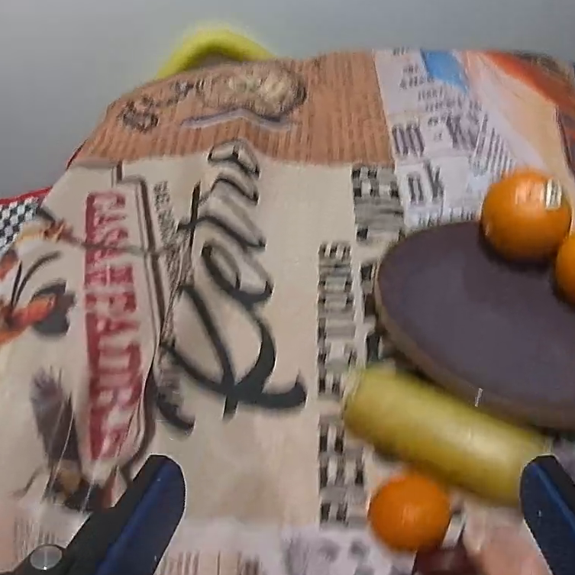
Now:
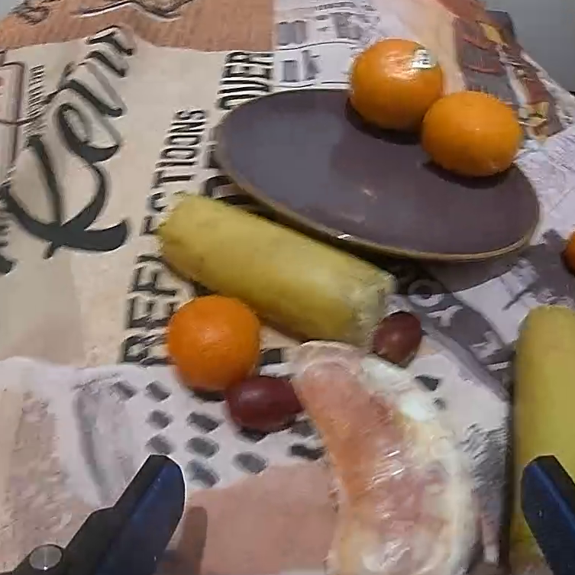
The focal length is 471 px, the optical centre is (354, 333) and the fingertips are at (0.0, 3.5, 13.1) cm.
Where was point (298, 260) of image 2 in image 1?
[476, 436]
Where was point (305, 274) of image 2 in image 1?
[483, 449]
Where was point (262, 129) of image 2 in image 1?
[412, 277]
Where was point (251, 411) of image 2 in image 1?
[445, 568]
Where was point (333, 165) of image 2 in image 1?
[482, 316]
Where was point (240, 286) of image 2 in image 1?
[425, 458]
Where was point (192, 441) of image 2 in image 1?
out of view
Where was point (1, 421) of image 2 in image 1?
out of view
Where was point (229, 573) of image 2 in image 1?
out of view
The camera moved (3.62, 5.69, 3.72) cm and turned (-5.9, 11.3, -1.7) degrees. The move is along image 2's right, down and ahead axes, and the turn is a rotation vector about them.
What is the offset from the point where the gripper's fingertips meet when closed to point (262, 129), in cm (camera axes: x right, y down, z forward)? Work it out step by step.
Same point in image 1: (412, 277)
Lens distortion: too large to triangulate
Estimated depth ≈ 26.7 cm
Right of the camera ≈ -5.7 cm
Down from the camera ≈ -12.6 cm
Offset = (right, down, depth) - fingertips = (-5.7, -12.6, 26.7) - (0.0, 3.5, 13.1) = (-5.7, -16.1, 13.6) cm
Between the fingers? no
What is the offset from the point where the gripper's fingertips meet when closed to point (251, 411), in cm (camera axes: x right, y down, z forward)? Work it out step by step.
Same point in image 1: (445, 568)
Lens distortion: too large to triangulate
Estimated depth ≈ 16.3 cm
Right of the camera = (x - centre x) · depth / focal length = (251 - 354) · 16.3 / 471 = -3.6 cm
Down from the camera = (y - centre y) · depth / focal length = (411 - 333) · 16.3 / 471 = 2.7 cm
Offset = (right, down, depth) - fingertips = (-3.6, 2.7, 16.3) - (0.0, 3.5, 13.1) = (-3.6, -0.8, 3.2) cm
Between the fingers? no
